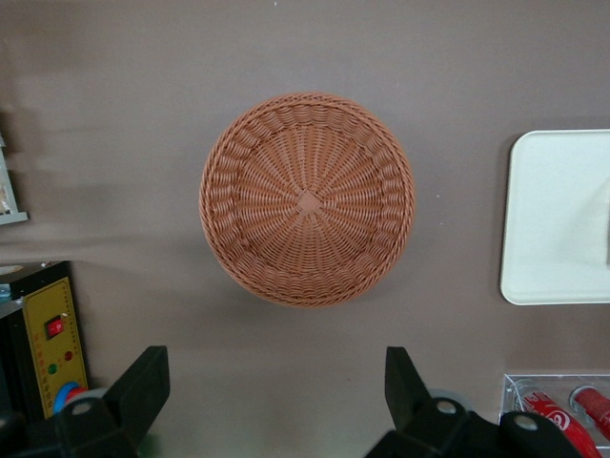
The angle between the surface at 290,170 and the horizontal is 1 degree.
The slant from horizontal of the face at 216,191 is 58 degrees.
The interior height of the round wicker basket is 4.4 centimetres.
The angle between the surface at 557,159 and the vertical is 89 degrees.
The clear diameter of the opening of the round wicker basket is 27.5 centimetres.
